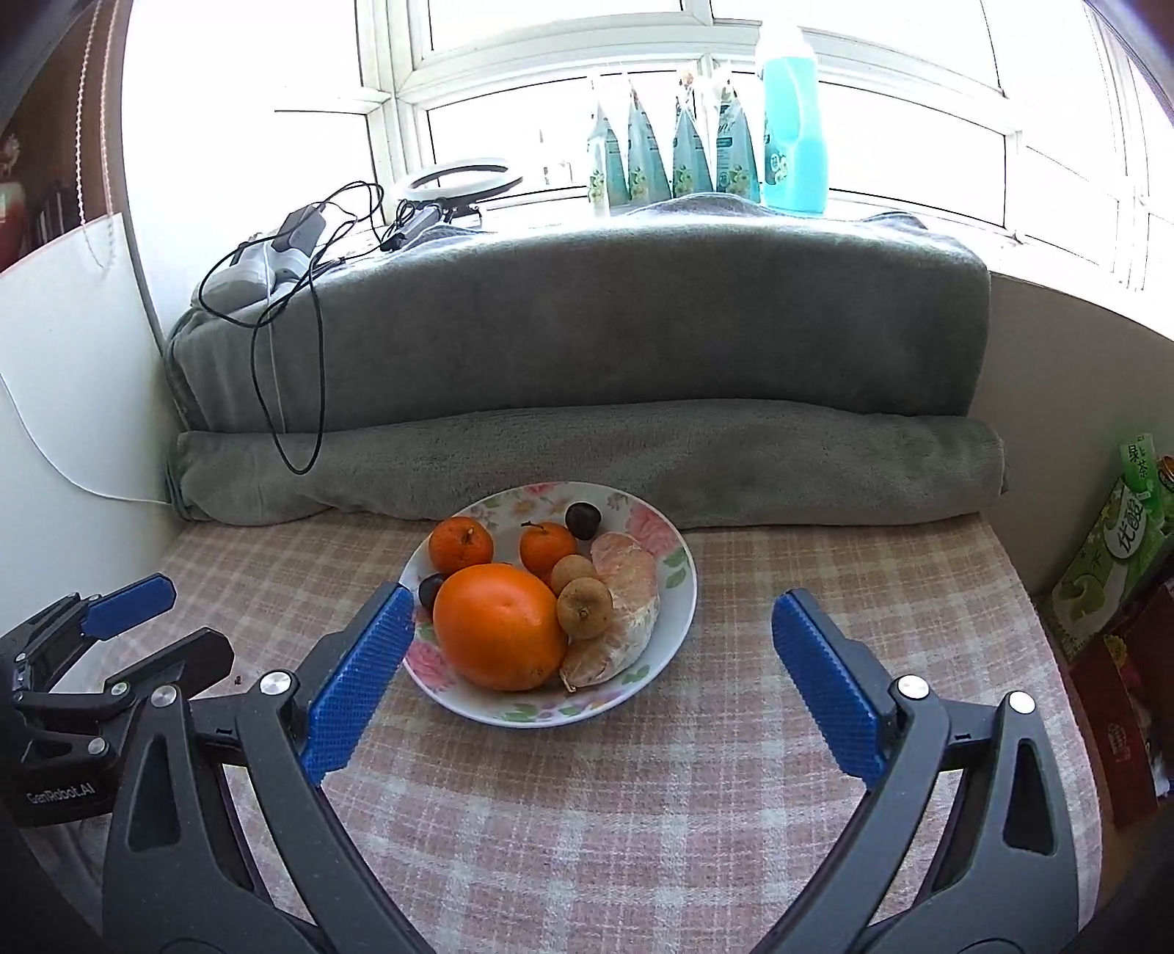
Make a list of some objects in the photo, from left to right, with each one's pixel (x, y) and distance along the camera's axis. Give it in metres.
dark purple fruit: [428, 588]; 0.247 m
large orange fruit: [497, 625]; 0.194 m
white ring light: [501, 179]; 0.670 m
floral white plate: [503, 514]; 0.315 m
dark purple fruit: [583, 520]; 0.289 m
green plastic package: [607, 190]; 0.568 m
peeled pomelo segment: [628, 570]; 0.238 m
green plastic package: [648, 183]; 0.554 m
green plastic package: [690, 174]; 0.537 m
gray blanket: [697, 297]; 0.273 m
gray blanket: [725, 463]; 0.299 m
green plastic package: [736, 169]; 0.513 m

